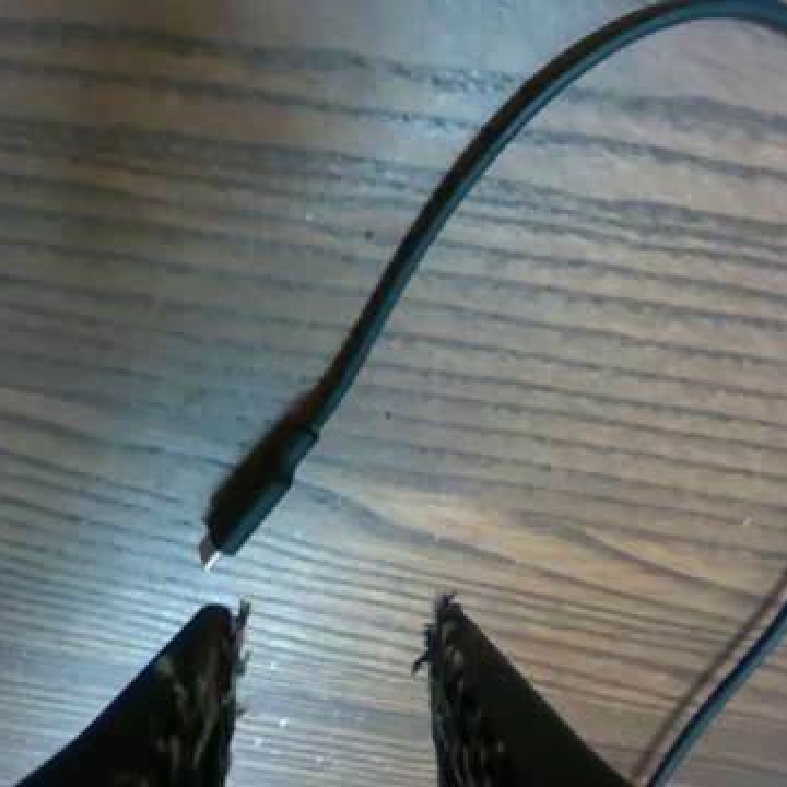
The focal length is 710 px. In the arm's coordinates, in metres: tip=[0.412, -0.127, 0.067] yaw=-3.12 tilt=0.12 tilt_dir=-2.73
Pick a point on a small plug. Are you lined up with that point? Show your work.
Small plug: at (256, 508)
Spot straight below the gripper: (305, 417)
Gap right in the image ~ -0.011 m
Gap up in the image ~ -0.023 m
Image right, in the arm's axes = (cos(yaw), sin(yaw)) = (cos(-3.12), sin(-3.12)) = (-1.000, -0.022)
Image up, in the arm's axes = (-sin(yaw), cos(yaw)) = (0.022, -1.000)
Move = gap right * image right + gap up * image up = -0.011 * (-1.000, -0.022) + (-0.023) * (0.022, -1.000) = (0.010, 0.023) m
New position = tip + move = (0.412, -0.127) + (0.010, 0.023) = (0.422, -0.104) m
Length of the move = sqrt(0.010**2 + 0.023**2) = 0.025 m
Lined up (within 0.02 m)? 0.025 >= 0.02, so no
